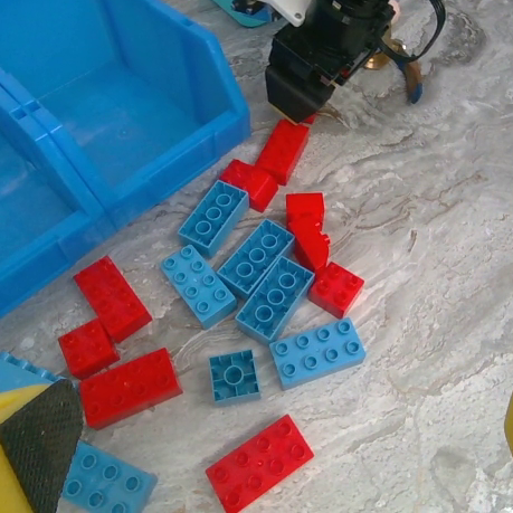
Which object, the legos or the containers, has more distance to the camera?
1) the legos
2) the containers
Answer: 2
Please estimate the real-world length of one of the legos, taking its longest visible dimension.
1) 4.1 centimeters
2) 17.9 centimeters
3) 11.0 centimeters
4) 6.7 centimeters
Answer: 4
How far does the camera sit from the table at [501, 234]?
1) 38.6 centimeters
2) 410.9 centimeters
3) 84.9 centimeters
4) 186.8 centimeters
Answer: 1
